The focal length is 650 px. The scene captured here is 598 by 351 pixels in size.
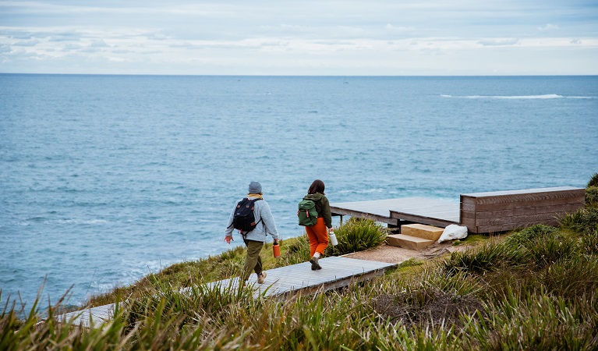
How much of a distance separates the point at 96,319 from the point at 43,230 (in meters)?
26.1

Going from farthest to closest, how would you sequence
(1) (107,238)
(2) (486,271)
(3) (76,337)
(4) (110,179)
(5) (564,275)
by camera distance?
1. (4) (110,179)
2. (1) (107,238)
3. (2) (486,271)
4. (5) (564,275)
5. (3) (76,337)

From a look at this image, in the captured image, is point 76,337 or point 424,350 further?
point 424,350

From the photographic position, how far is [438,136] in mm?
79812

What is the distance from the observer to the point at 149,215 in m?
35.8

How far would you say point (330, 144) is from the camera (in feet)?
240

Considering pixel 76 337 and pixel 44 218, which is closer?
pixel 76 337

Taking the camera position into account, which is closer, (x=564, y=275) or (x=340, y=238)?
(x=564, y=275)

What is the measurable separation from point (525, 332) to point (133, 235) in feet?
90.2

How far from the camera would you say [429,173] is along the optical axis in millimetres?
50000

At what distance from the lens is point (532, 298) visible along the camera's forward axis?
724 cm

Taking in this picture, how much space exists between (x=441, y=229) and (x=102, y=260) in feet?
54.4

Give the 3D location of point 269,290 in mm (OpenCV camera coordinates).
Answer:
(-430, 1670, 9477)

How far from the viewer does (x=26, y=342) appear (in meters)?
3.70

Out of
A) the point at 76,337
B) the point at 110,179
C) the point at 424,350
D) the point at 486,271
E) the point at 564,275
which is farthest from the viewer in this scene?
the point at 110,179

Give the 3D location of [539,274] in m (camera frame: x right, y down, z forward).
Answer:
(3.20, 1.33, 8.70)

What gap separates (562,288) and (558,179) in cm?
4143

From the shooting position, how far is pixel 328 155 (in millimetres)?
63375

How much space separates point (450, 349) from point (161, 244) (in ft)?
81.9

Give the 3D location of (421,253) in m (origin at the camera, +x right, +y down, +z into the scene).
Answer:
(2.47, 1.57, 13.19)

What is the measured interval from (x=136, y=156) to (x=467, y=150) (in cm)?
3258

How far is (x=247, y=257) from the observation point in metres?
9.72

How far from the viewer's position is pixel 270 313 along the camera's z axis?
593 centimetres
